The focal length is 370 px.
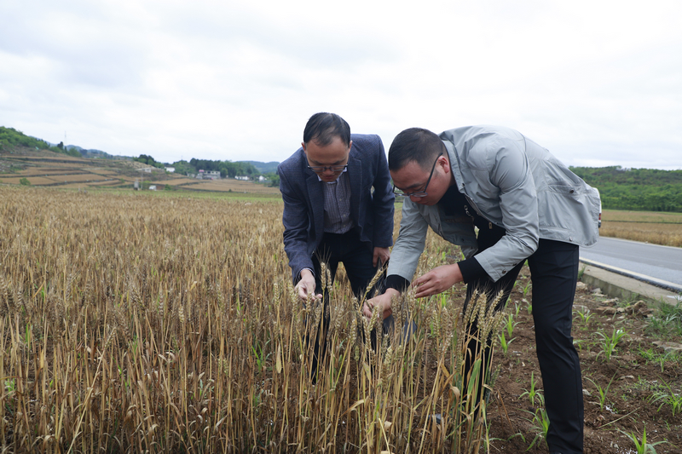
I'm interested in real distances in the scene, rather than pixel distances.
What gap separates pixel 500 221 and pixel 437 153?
1.73ft

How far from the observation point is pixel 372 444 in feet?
4.51

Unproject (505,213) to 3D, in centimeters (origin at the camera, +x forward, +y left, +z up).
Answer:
(184, -82, 7)

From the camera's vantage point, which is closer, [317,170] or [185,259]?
[317,170]

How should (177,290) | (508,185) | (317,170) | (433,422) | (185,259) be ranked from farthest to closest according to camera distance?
1. (185,259)
2. (177,290)
3. (317,170)
4. (508,185)
5. (433,422)

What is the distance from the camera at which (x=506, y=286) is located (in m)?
2.23

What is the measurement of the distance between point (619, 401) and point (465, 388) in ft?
3.65

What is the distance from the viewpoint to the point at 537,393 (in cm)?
231

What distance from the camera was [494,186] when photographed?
6.30 feet

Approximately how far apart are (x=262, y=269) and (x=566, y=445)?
2731 mm

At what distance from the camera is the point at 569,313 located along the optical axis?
1787 millimetres

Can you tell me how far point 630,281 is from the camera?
4949mm

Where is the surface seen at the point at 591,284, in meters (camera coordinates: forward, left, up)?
(5.43, -3.67, -0.85)

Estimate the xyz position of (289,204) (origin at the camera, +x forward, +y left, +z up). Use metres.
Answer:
(2.77, 0.39, 0.17)

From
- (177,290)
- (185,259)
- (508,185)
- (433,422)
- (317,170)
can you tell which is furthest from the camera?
(185,259)

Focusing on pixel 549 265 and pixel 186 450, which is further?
pixel 549 265

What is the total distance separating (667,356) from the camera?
9.21 ft

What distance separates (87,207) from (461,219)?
42.9 feet

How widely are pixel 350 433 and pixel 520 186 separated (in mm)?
1409

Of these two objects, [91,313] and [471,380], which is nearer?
[471,380]

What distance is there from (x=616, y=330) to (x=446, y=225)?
1.95m

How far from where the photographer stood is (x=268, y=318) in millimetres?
2291

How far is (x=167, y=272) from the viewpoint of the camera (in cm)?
343
